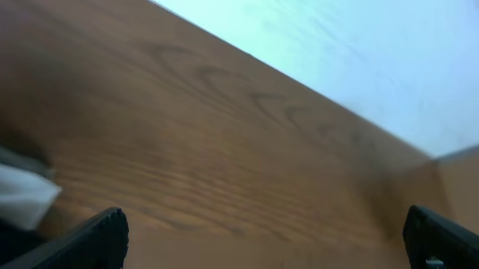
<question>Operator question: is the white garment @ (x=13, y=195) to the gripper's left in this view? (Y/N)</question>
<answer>Y</answer>
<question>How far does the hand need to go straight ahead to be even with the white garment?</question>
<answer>about 11.7 cm</answer>
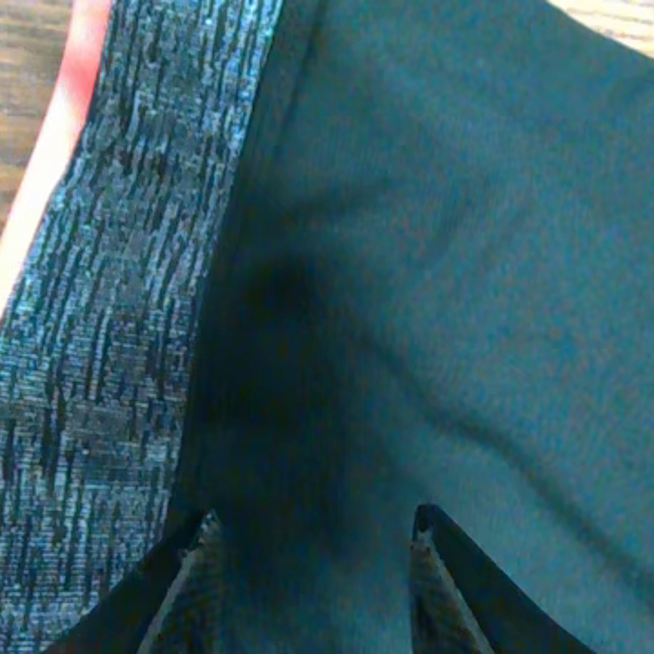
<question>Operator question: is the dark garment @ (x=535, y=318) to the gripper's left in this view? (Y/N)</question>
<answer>N</answer>
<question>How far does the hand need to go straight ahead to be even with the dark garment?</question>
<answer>about 7.9 cm</answer>
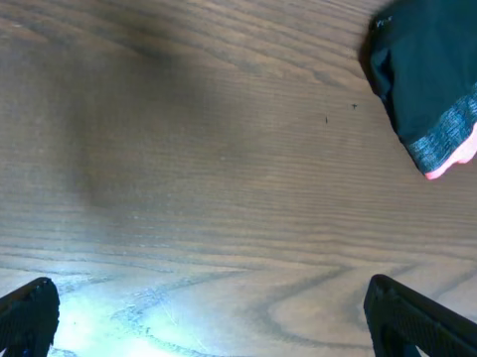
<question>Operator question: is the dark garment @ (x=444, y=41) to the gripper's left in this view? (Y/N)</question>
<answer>N</answer>
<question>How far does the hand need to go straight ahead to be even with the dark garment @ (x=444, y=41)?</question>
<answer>about 28.5 cm</answer>
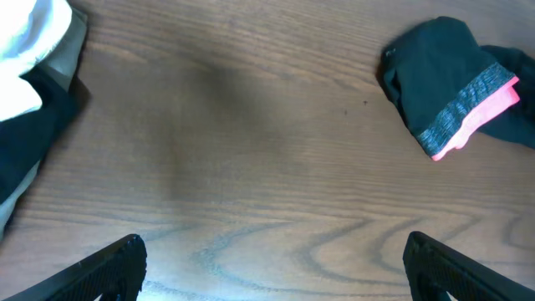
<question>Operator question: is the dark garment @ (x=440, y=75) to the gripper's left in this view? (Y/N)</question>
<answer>N</answer>
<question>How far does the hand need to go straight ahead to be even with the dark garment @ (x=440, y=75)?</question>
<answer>about 33.0 cm</answer>
